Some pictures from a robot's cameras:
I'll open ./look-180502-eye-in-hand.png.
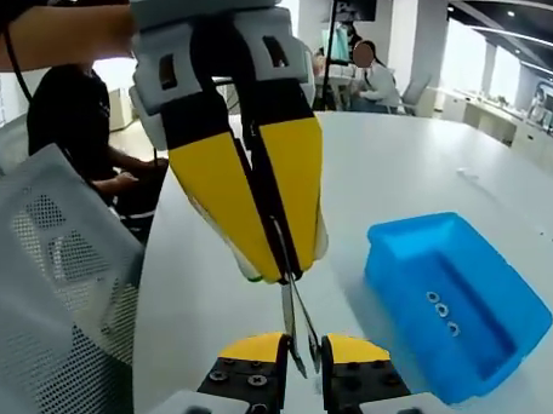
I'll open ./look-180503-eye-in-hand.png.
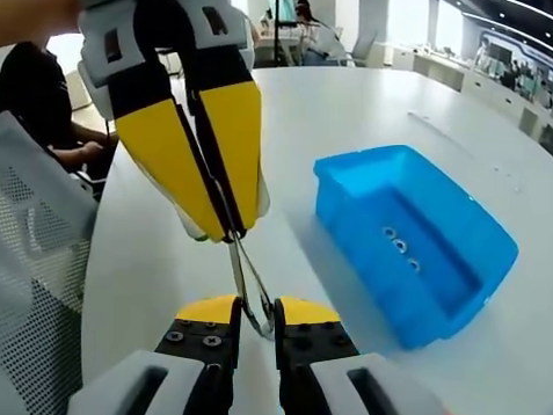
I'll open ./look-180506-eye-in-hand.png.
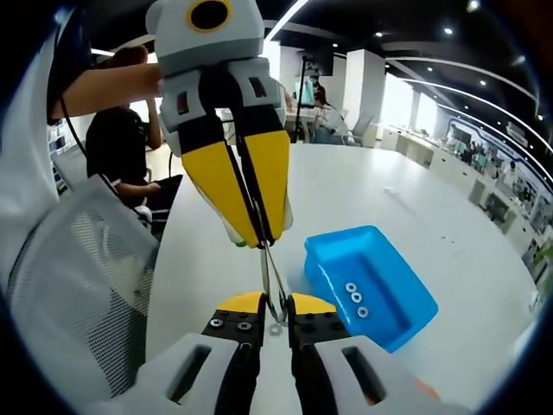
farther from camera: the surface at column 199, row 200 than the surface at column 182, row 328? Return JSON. {"estimate": true}
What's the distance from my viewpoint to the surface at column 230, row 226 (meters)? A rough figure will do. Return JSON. {"estimate_m": 0.07}
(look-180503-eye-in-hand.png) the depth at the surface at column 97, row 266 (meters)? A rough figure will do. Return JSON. {"estimate_m": 0.17}
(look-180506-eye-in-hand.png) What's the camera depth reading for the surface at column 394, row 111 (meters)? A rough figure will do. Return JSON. {"estimate_m": 3.60}
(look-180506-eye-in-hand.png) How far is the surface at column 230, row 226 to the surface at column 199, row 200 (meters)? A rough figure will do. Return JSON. {"estimate_m": 0.35}
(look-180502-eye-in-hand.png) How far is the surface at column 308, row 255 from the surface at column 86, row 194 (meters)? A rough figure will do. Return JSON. {"estimate_m": 0.25}
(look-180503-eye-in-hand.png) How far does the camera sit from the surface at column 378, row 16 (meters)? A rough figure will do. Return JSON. {"estimate_m": 2.97}
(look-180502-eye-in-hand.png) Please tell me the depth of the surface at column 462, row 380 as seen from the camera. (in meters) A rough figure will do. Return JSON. {"estimate_m": 0.10}
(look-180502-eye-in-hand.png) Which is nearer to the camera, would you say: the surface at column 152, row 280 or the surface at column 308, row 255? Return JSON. {"estimate": "surface at column 308, row 255"}
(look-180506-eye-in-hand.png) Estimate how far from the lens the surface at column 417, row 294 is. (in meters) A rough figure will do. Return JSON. {"estimate_m": 0.16}
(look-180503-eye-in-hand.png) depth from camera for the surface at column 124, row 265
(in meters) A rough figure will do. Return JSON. {"estimate_m": 0.18}
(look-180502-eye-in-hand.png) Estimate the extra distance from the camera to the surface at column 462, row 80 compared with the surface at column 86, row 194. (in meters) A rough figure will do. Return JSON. {"estimate_m": 3.30}
